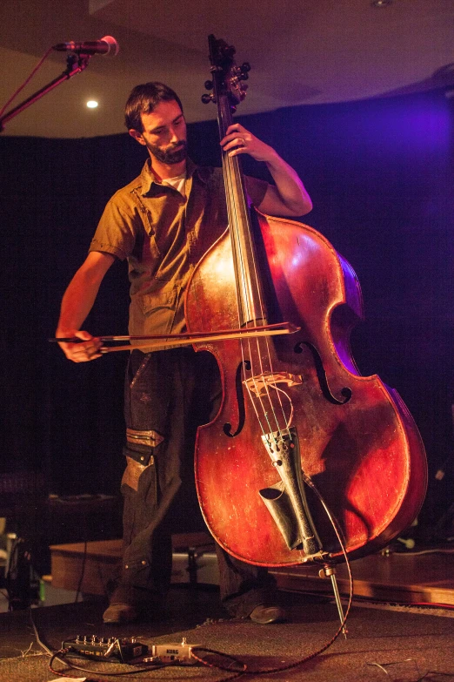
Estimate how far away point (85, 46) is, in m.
4.833
